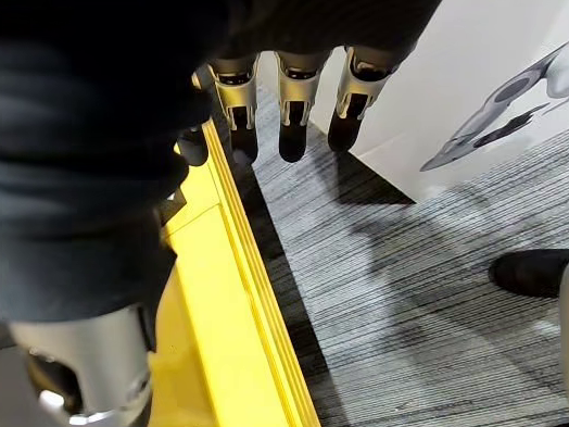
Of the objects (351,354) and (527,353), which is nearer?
(527,353)

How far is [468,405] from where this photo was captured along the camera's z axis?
525 millimetres

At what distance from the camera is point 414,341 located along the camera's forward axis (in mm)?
565

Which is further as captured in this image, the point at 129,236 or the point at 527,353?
the point at 527,353

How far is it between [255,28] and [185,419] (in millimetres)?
559

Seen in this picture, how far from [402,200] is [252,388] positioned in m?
0.386

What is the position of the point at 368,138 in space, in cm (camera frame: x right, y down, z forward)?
(6.6, -6.0, 26.4)

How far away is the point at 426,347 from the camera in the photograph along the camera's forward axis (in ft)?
1.824

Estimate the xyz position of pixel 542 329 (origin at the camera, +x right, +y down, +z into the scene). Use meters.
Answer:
(0.366, 0.165, 0.483)

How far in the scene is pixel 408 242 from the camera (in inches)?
22.41

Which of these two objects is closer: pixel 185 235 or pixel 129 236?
pixel 129 236

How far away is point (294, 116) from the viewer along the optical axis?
0.138 metres

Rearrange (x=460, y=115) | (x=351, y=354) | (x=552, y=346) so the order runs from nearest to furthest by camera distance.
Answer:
1. (x=460, y=115)
2. (x=552, y=346)
3. (x=351, y=354)

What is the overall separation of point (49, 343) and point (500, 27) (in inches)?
9.23

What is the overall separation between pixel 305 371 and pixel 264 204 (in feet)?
1.145

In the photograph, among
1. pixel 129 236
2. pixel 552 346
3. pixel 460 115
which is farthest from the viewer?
pixel 552 346

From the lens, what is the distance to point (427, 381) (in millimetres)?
554

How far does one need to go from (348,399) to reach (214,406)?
0.251 m

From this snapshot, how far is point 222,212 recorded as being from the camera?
52.3cm

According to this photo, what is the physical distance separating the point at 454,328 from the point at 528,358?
0.098 metres

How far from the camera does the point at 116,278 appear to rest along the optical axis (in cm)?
6.0

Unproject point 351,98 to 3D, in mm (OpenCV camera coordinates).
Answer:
(25, -43, 123)

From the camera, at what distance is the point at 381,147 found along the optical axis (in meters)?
0.290
